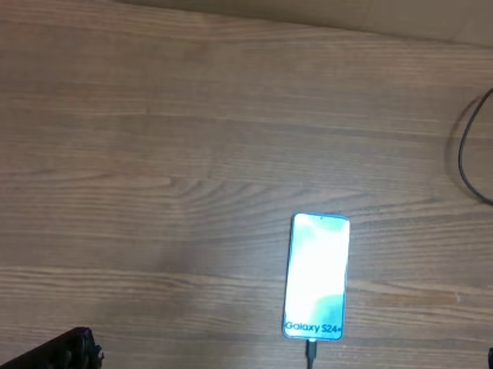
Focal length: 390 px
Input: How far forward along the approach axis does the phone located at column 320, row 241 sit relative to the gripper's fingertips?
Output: 0.365 m
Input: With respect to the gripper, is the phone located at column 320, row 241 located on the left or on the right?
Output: Right
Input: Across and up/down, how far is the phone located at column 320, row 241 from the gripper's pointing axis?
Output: Right 0.045 m / down 0.181 m
